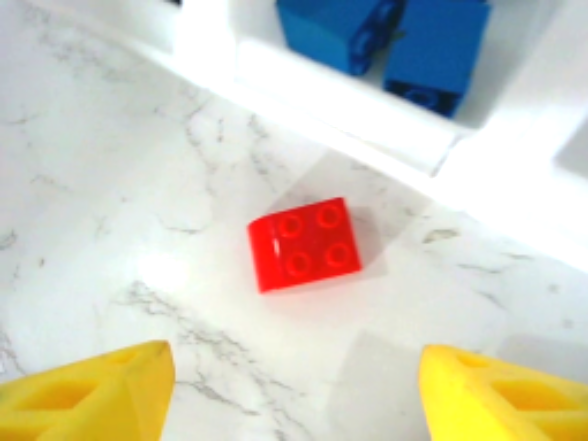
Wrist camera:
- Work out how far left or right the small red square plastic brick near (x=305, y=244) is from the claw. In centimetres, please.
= 0.3 right
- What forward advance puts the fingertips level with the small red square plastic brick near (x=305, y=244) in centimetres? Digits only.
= 5.9
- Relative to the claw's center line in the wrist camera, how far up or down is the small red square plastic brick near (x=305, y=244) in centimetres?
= 0.3 up
